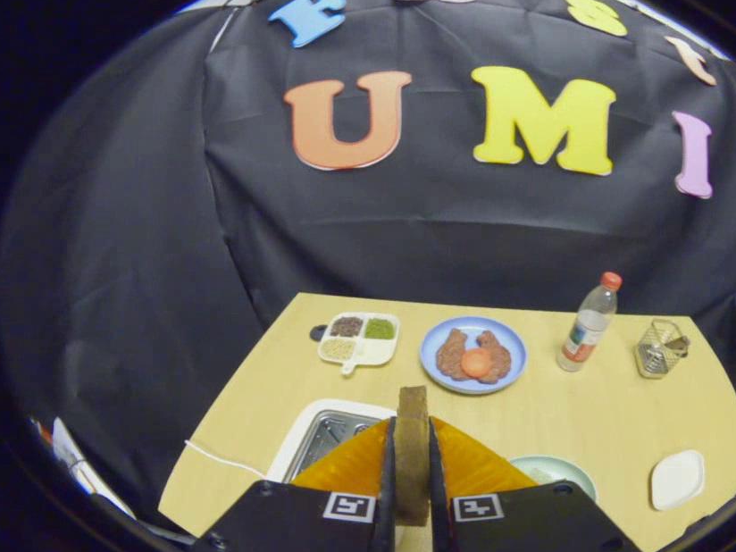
The estimated distance from the point at column 372, row 238 to the white divided tray @ column 359, row 338 is 12.5 inches.
Relative to the camera, the point at column 292, row 216 sits at a depth of 29.7 inches.
The straight-line distance between the blue plate @ column 472, row 354 and the wooden table @ column 606, row 414 is 11.8 inches.
The range from the camera to the blue plate @ column 472, row 354 is 19.1 inches.
From the viewpoint of this photo, the toaster @ column 325, row 435 is 10.4 inches away.
In this image, the depth of the point at column 235, row 316 is roughly 33.9 inches.
The 3D distance between the toaster @ column 325, row 435 and the pale green plate @ column 564, row 470 comes to 13.2 inches.
